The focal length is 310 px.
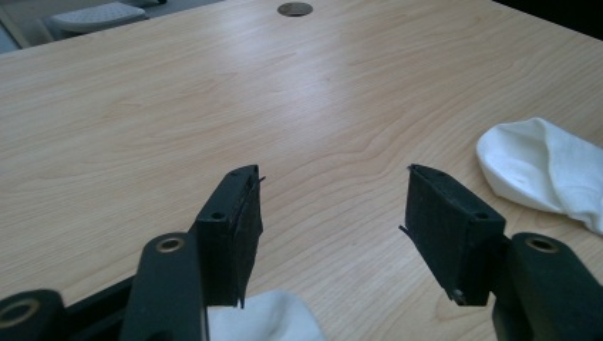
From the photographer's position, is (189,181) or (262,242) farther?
(189,181)

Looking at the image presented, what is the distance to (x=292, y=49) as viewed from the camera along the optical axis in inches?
13.92

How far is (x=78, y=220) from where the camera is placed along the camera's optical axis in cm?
20.9

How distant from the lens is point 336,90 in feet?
0.99

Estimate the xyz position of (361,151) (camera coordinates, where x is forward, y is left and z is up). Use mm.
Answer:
(247, -48, 16)

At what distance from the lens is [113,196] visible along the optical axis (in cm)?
22.1

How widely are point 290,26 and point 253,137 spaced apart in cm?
20.7

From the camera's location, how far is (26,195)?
0.22m

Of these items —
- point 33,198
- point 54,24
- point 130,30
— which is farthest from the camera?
point 54,24

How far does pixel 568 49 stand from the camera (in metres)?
0.34

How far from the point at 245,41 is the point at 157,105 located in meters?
0.14

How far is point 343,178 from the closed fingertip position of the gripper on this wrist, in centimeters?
11.8

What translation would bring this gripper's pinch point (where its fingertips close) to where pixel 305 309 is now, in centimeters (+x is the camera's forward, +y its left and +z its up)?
(5.5, 0.8, -6.8)

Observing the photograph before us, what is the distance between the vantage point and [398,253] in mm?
190

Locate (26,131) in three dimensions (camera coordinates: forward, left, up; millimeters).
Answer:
(270, 242, 35)

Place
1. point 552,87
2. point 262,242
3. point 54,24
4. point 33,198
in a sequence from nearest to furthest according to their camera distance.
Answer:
point 262,242, point 33,198, point 552,87, point 54,24

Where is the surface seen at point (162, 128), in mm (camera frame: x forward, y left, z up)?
(269, 121, 37)

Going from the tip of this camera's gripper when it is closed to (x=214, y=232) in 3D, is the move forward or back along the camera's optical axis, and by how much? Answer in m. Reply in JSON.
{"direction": "back", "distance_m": 0.043}

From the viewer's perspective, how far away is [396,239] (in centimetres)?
19.6

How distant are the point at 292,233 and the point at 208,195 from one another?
2.69 inches

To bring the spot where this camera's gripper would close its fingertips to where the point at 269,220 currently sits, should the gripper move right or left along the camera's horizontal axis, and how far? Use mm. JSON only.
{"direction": "left", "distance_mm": 31}

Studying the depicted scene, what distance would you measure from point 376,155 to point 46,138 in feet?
0.92

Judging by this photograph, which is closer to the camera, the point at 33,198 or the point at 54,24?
the point at 33,198

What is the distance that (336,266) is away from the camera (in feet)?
0.61

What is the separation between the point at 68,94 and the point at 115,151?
0.11 metres

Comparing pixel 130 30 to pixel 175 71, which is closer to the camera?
pixel 175 71

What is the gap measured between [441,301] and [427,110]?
171mm
